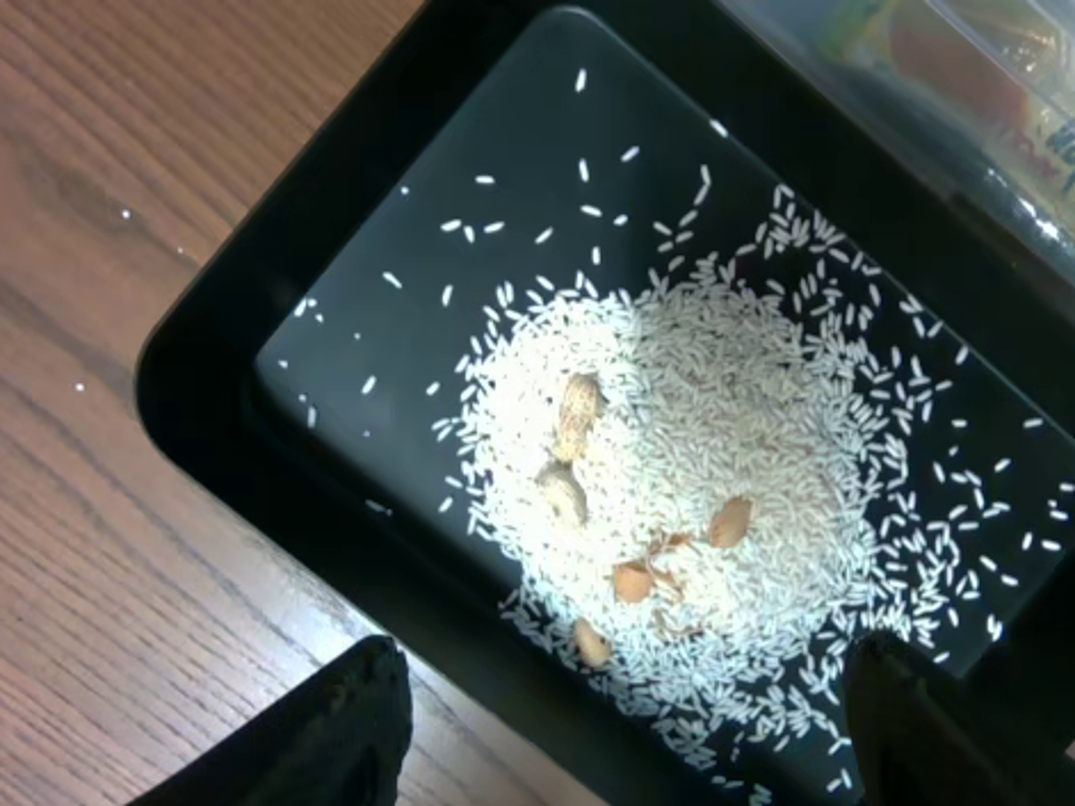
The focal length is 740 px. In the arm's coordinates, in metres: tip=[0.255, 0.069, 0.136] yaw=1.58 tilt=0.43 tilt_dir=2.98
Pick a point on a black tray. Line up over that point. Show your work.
Black tray: pixel (421, 133)
Spot straight below the gripper: (584, 504)
Error right in the picture: about -0.052 m
Error up in the picture: about 0.114 m
Picture right, in the arm's axes = (cos(yaw), sin(yaw)) = (cos(1.58), sin(1.58)) = (-0.009, 1.000)
Picture up, in the arm's axes = (-sin(yaw), cos(yaw)) = (-1.000, -0.009)
Move = error right * picture right + error up * picture up = -0.052 * (-0.009, 1.000) + 0.114 * (-1.000, -0.009) = (-0.114, -0.053) m
Goal = tip + move = (0.255, 0.069) + (-0.114, -0.053) = (0.141, 0.016) m
Length of the move = sqrt((-0.114)^2 + (-0.053)^2) = 0.126 m
Lined up to begin with (within 0.02 m)? 0.126 >= 0.02, so no
